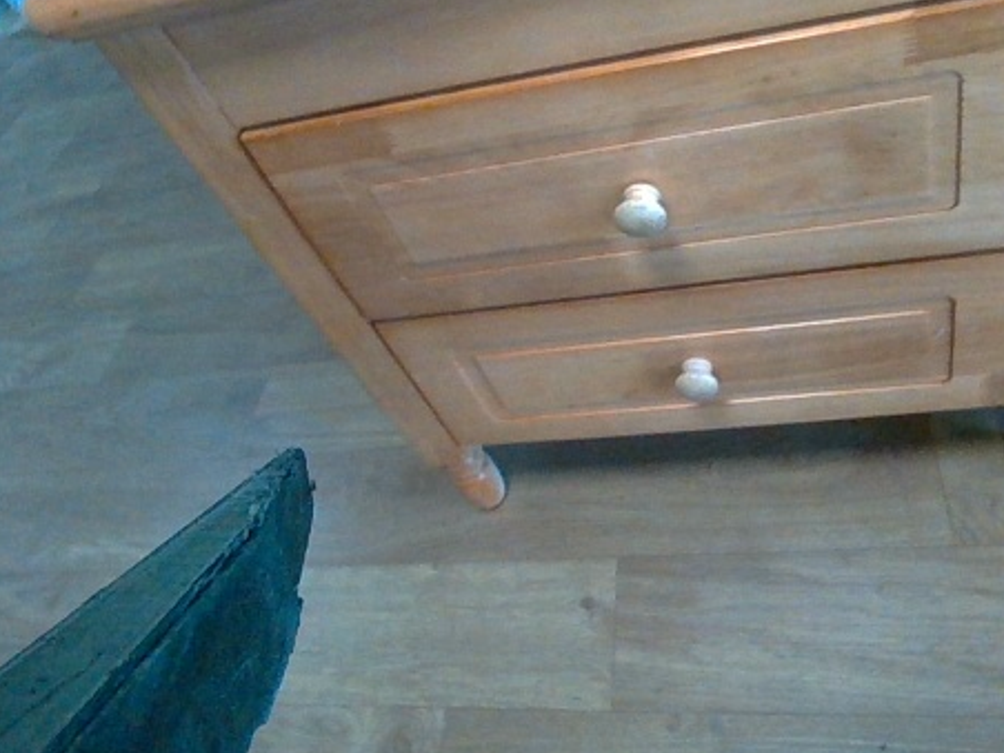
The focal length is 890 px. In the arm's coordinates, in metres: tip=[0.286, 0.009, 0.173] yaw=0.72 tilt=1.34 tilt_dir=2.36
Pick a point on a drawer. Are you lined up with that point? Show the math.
Drawer: pixel (878, 138)
Going straight down, the gripper lands: below the picture
Gap right in the picture ~ 0.077 m
Gap up in the picture ~ 0.271 m
Picture right, in the arm's axes = (cos(yaw), sin(yaw)) = (cos(0.72), sin(0.72)) = (0.752, 0.659)
Picture up, in the arm's axes = (-sin(yaw), cos(yaw)) = (-0.659, 0.752)
Move = gap right * picture right + gap up * picture up = 0.077 * (0.752, 0.659) + 0.271 * (-0.659, 0.752) = (-0.121, 0.255) m
New position = tip + move = (0.286, 0.009) + (-0.121, 0.255) = (0.165, 0.264) m
Length of the move = sqrt((-0.121)**2 + 0.255**2) = 0.282 m
Lined up (within 0.02 m)? 0.282 >= 0.02, so no
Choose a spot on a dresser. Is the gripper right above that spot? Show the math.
Dresser: pixel (651, 83)
Going straight down, the gripper lands: below the picture
Gap right in the picture ~ -0.015 m
Gap up in the picture ~ 0.279 m
Picture right, in the arm's axes = (cos(yaw), sin(yaw)) = (cos(0.72), sin(0.72)) = (0.752, 0.659)
Picture up, in the arm's axes = (-sin(yaw), cos(yaw)) = (-0.659, 0.752)
Move = gap right * picture right + gap up * picture up = -0.015 * (0.752, 0.659) + 0.279 * (-0.659, 0.752) = (-0.195, 0.200) m
New position = tip + move = (0.286, 0.009) + (-0.195, 0.200) = (0.091, 0.209) m
Length of the move = sqrt((-0.195)**2 + 0.200**2) = 0.279 m
Lined up (within 0.02 m)? 0.279 >= 0.02, so no
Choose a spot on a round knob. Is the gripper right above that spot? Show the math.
Round knob: pixel (640, 216)
Going straight down, the gripper lands: below the picture
Gap right in the picture ~ -0.036 m
Gap up in the picture ~ 0.263 m
Picture right, in the arm's axes = (cos(yaw), sin(yaw)) = (cos(0.72), sin(0.72)) = (0.752, 0.659)
Picture up, in the arm's axes = (-sin(yaw), cos(yaw)) = (-0.659, 0.752)
Move = gap right * picture right + gap up * picture up = -0.036 * (0.752, 0.659) + 0.263 * (-0.659, 0.752) = (-0.200, 0.174) m
New position = tip + move = (0.286, 0.009) + (-0.200, 0.174) = (0.086, 0.183) m
Length of the move = sqrt((-0.200)**2 + 0.174**2) = 0.265 m
Lined up (within 0.02 m)? 0.265 >= 0.02, so no
